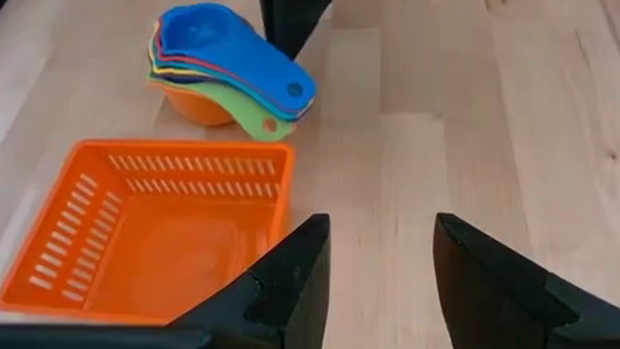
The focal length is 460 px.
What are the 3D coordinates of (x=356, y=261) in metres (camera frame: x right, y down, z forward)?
(0.030, 0.055, 0.296)

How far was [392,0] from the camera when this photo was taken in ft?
1.389

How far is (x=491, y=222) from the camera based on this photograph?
0.959 ft

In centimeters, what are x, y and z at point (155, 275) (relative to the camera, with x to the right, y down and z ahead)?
(-10.2, 6.7, 31.5)

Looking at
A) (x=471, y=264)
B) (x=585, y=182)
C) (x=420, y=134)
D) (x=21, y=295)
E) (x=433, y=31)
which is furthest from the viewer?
(x=433, y=31)

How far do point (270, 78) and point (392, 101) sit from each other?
0.104 meters

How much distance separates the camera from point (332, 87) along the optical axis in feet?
1.240

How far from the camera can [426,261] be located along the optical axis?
0.287 m

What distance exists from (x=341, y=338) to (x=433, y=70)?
0.221m

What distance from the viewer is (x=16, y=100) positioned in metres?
0.440

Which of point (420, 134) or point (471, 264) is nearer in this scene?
point (471, 264)

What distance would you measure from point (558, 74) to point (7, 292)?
396 millimetres

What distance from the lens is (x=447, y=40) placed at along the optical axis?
0.384 m

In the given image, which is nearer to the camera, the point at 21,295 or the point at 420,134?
the point at 21,295

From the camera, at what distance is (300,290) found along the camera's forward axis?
7.0cm

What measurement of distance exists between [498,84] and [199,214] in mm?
248

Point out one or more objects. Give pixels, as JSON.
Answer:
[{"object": "orange mesh basket", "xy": [151, 231]}]

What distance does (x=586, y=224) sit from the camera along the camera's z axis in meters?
0.279
